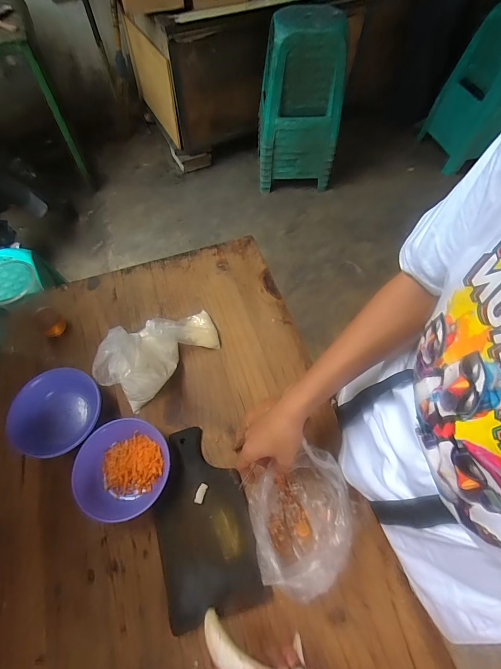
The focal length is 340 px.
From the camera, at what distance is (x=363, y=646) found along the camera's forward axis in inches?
18.51

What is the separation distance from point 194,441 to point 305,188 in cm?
251.7

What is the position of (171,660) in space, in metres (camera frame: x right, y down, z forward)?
(-0.108, 0.444, 0.470)

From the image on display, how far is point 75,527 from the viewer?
1.780ft

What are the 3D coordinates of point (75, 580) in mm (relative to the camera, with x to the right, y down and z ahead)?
(-266, 371, 515)

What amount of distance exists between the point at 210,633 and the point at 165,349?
42.0 cm

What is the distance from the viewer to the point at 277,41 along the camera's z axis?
159.4 centimetres

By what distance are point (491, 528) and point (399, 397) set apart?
6.47 inches

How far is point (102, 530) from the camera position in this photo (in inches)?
21.22

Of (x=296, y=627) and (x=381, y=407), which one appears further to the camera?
(x=296, y=627)

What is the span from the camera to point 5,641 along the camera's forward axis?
49.2cm

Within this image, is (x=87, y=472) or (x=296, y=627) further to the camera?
(x=87, y=472)

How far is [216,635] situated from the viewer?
1.223 feet

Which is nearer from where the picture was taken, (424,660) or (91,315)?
(424,660)

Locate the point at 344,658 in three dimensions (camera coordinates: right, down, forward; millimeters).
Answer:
(125, 430, 463)

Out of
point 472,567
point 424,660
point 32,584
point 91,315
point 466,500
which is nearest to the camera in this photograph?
point 466,500

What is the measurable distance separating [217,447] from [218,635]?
25.8 cm

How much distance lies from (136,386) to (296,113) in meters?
2.248

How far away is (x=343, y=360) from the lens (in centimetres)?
42.6

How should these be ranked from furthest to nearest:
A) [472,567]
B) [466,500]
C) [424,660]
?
[424,660] > [472,567] > [466,500]

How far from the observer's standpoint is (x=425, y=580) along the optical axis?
0.436 meters

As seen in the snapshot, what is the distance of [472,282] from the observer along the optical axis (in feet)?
0.899

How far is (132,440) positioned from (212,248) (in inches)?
18.97
